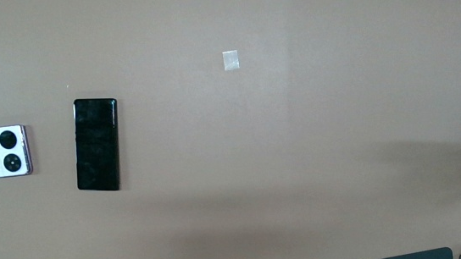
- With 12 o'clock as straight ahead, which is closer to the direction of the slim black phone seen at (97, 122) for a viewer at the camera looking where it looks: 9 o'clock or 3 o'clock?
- 9 o'clock
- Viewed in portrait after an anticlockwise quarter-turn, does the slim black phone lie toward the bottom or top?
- bottom
